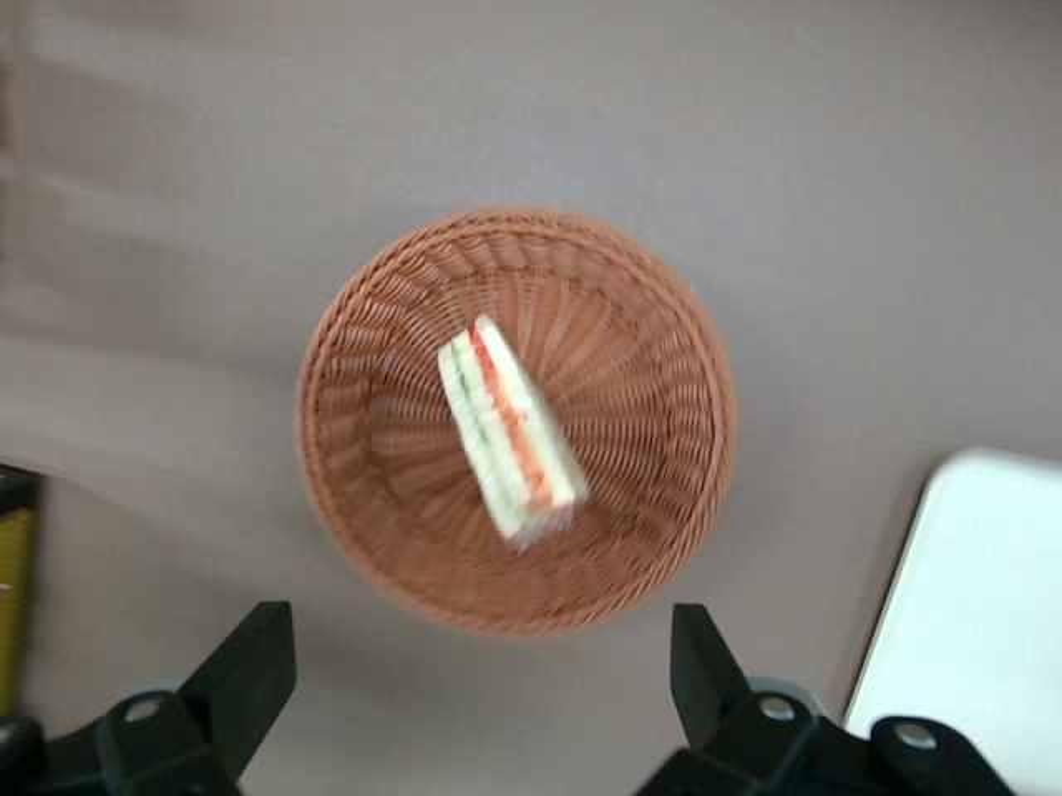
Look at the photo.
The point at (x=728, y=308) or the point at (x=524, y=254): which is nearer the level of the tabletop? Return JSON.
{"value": "point at (x=728, y=308)"}
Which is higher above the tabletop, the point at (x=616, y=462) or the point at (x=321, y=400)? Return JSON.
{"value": "point at (x=321, y=400)"}
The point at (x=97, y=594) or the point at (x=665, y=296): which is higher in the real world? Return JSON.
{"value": "point at (x=665, y=296)"}
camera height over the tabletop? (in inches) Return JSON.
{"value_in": 18.6}
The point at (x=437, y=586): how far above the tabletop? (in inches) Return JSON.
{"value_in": 1.6}
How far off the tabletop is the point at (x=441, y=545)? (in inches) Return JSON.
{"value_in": 0.6}
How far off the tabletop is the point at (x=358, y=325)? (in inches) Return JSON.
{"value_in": 1.7}
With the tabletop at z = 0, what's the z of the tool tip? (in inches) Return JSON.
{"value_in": 12.7}
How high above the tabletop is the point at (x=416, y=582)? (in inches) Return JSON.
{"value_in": 1.7}
